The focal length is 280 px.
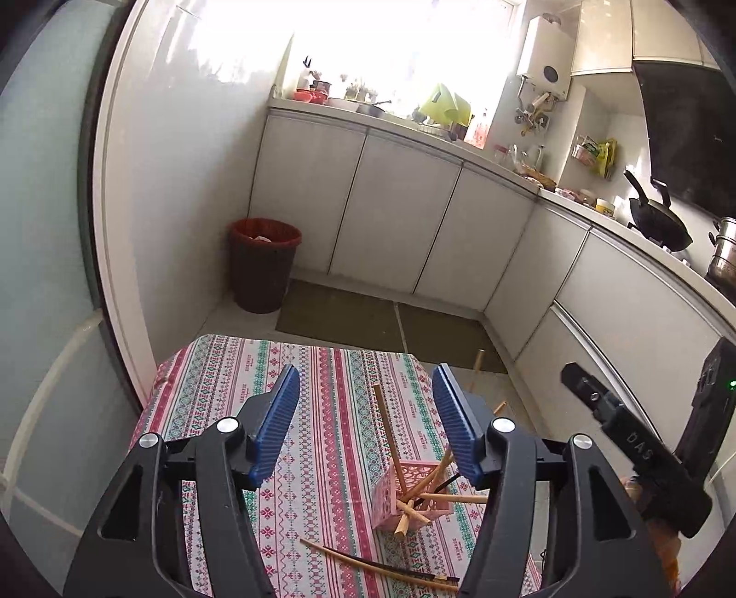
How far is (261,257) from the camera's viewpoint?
0.911 m

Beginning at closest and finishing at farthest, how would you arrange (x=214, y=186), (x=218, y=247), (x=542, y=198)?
(x=214, y=186)
(x=218, y=247)
(x=542, y=198)

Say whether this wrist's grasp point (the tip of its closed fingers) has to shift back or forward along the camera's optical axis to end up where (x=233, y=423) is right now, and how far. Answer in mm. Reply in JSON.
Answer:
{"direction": "back", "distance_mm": 57}

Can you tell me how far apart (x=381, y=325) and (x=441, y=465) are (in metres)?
0.919

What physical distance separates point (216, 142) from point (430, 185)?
806 millimetres

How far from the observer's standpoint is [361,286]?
4.286 ft

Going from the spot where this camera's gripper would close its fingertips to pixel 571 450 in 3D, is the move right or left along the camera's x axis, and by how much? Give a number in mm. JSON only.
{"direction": "right", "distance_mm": 59}

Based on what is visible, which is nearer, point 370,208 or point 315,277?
point 370,208

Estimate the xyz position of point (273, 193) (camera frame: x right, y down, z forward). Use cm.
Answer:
(-38.7, -43.8, 106.3)

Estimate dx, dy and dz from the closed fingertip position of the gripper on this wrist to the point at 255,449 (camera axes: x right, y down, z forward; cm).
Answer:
(-3.2, 0.8, -6.2)

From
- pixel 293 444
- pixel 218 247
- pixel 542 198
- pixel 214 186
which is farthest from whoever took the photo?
pixel 542 198

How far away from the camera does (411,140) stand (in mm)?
962

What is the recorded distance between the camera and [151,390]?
0.370 m

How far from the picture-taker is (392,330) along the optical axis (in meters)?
1.186

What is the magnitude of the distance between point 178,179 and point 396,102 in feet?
4.659

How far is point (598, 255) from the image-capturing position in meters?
0.703

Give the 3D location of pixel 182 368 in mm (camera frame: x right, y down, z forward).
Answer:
(-336, 124, 424)

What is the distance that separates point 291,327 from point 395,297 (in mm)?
537

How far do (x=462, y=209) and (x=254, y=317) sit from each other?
3.108 feet

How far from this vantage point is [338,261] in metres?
1.236

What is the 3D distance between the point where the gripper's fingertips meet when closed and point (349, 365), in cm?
44.4

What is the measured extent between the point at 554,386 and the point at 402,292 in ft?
2.607

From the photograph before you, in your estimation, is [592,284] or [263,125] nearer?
[592,284]

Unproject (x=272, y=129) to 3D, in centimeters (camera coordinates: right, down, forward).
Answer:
(-37.4, -66.6, 92.0)

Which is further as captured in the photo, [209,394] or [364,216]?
[364,216]

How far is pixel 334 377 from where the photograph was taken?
0.523m

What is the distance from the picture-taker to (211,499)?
4.6cm
